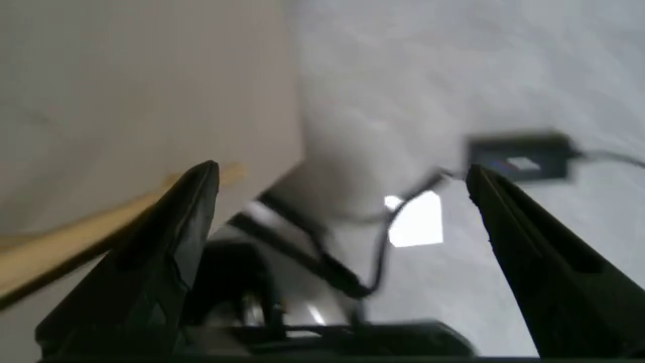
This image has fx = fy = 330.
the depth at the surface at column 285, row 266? 637 millimeters.
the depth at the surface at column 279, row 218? 600 millimeters.
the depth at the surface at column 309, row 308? 659 millimeters.
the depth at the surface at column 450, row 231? 805 millimeters.
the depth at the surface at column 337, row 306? 655 millimeters.
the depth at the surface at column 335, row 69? 741 millimeters.
